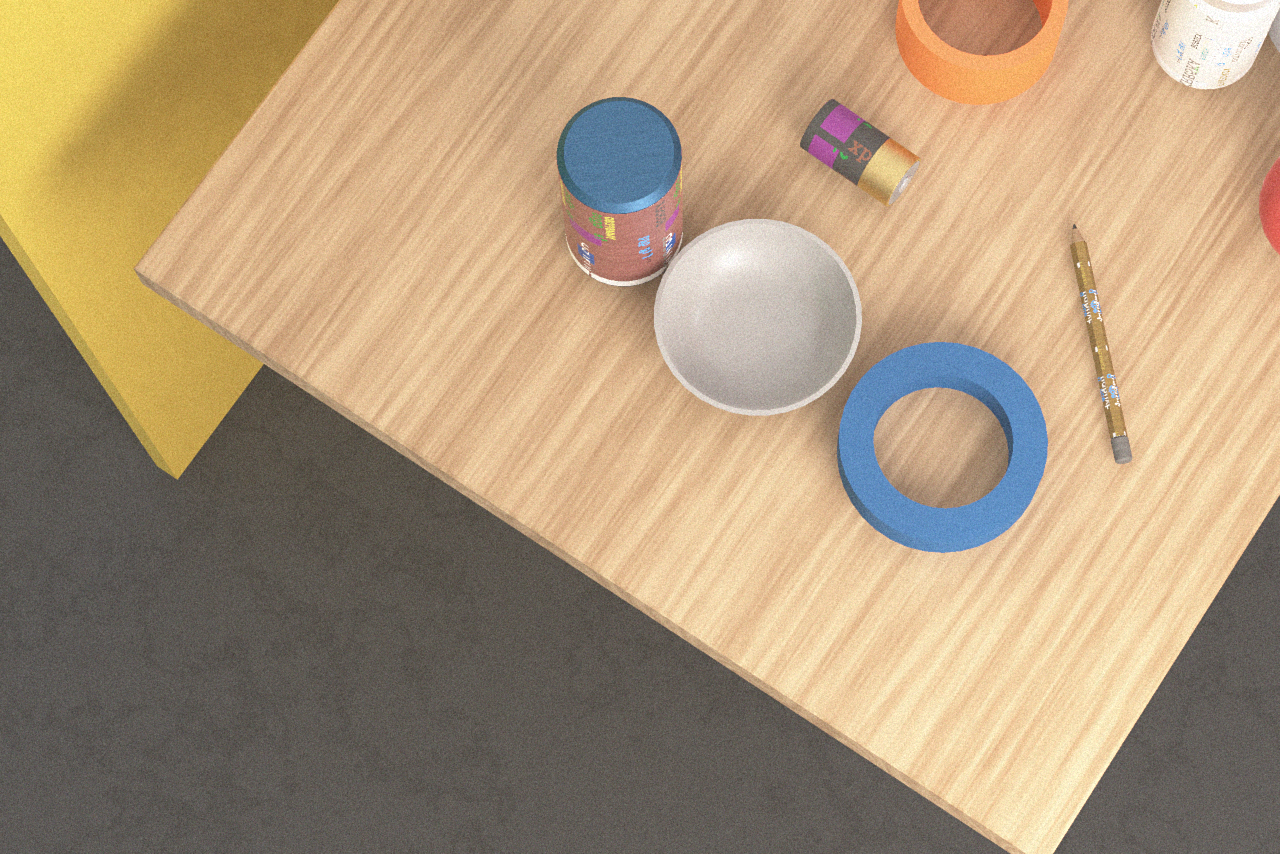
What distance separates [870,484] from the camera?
1.50m

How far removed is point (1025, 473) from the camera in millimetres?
1496

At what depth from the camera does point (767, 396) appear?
5.007 ft

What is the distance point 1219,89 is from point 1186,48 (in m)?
0.06

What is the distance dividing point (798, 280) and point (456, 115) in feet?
0.72

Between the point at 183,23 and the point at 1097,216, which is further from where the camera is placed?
the point at 183,23

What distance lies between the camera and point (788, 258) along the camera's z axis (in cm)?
154.6

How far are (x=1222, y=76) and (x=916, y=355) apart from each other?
243mm

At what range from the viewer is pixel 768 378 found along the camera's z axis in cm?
153.5

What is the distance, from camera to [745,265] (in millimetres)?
1550

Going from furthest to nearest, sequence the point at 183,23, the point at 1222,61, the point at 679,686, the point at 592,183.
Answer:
the point at 679,686
the point at 183,23
the point at 1222,61
the point at 592,183

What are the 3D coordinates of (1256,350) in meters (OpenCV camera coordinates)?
(0.343, -0.043, 1.539)

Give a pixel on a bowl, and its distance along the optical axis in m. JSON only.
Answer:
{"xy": [757, 317], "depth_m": 1.546}

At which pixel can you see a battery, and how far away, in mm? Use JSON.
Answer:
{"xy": [860, 152], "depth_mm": 1543}

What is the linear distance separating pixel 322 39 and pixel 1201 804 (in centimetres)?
92.6

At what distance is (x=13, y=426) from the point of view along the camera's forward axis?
7.169ft

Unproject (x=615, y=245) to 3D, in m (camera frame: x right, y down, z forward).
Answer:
(-0.013, -0.098, 1.489)

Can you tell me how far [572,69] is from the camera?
1.59m

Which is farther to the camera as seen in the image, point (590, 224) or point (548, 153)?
point (548, 153)
